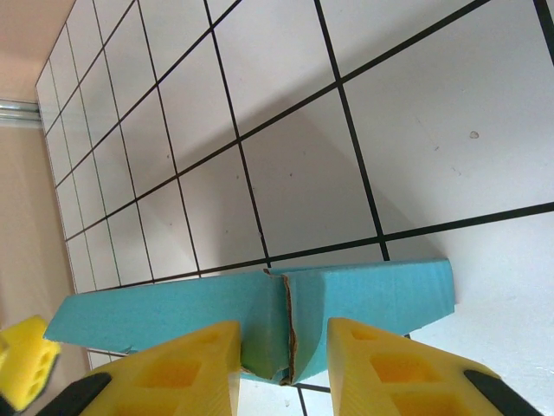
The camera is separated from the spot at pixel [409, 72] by 0.184 meters.
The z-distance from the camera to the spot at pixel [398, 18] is 0.184 meters.
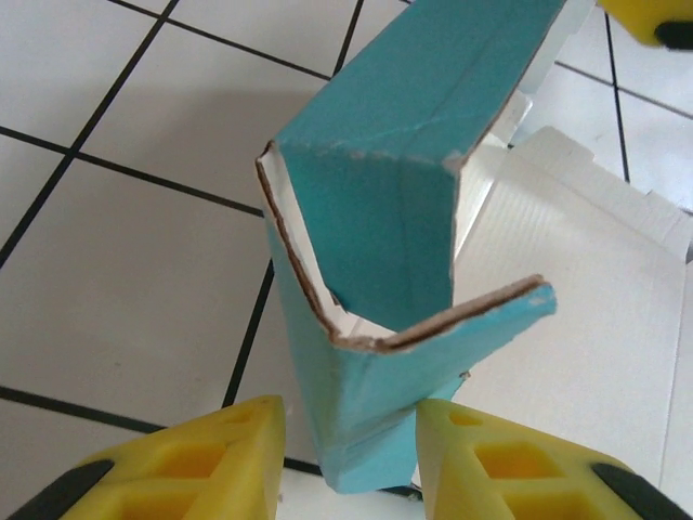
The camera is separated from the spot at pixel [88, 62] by 0.211 meters.
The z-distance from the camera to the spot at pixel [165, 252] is 0.181 meters.
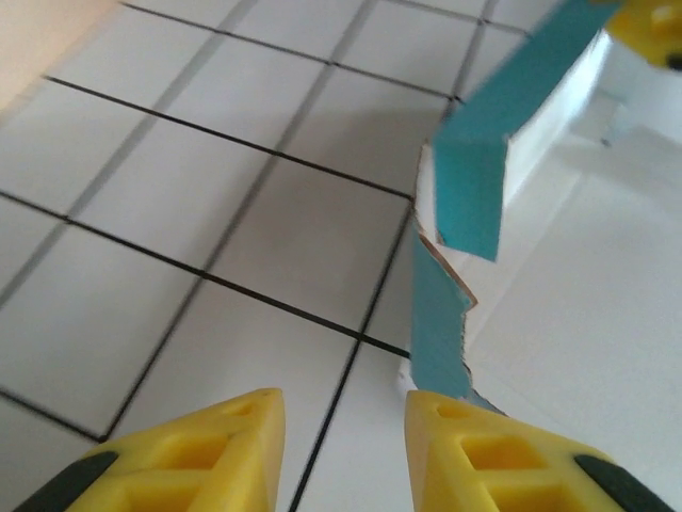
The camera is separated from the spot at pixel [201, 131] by 0.301 meters.
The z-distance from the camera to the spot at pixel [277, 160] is 0.291 meters.
